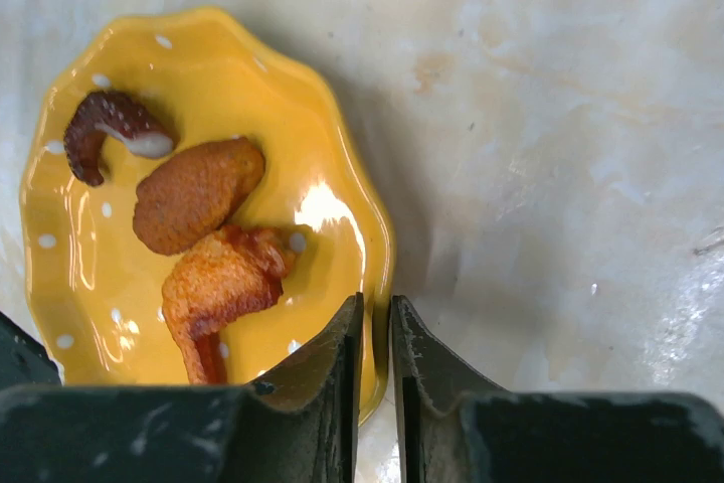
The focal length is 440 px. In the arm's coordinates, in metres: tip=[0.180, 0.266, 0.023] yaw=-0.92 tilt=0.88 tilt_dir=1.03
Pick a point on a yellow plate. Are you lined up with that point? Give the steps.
Yellow plate: at (186, 59)
Where the gripper would land, going straight down: (377, 304)
Gap right in the image ≈ -0.083 m
Gap up in the image ≈ 0.092 m
Image right, in the arm's axes = (cos(yaw), sin(yaw)) = (cos(-0.92), sin(-0.92)) = (0.606, -0.796)
Image up, in the arm's axes = (-sin(yaw), cos(yaw)) = (0.796, 0.606)
Move = gap right · image right + gap up · image up = -0.083 · (0.606, -0.796) + 0.092 · (0.796, 0.606) = (0.023, 0.122) m
Goal = tip + move = (0.180, 0.266) + (0.023, 0.122) = (0.203, 0.388) m
Length of the move = √(0.023² + 0.122²) = 0.124 m
Lined up (within 0.02 m)? 0.124 ≥ 0.02, so no
